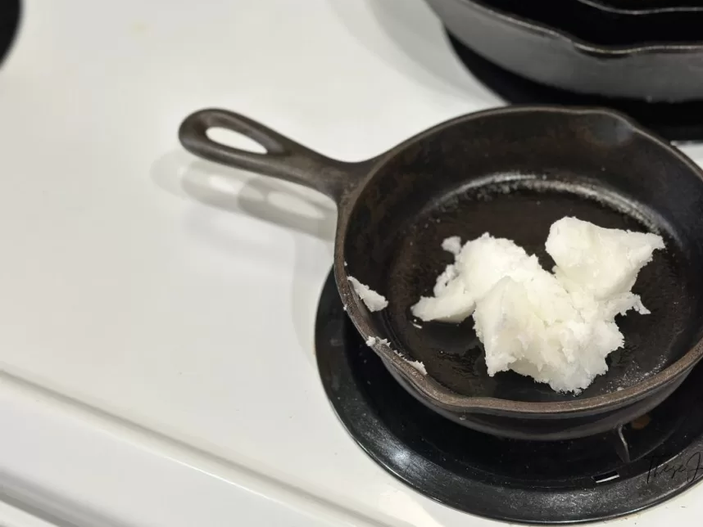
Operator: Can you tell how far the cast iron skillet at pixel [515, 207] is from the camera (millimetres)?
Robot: The depth is 491 mm.
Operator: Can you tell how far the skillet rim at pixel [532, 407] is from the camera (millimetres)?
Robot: The depth is 385 mm.
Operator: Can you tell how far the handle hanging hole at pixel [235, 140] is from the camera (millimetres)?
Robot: The depth is 524 mm.
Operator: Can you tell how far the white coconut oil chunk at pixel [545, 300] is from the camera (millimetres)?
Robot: The depth is 429 mm.
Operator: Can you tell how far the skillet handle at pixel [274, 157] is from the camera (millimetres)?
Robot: The depth is 471 mm.
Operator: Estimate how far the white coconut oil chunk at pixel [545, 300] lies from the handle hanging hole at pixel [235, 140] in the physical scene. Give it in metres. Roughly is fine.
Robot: Straight line: 0.18 m.
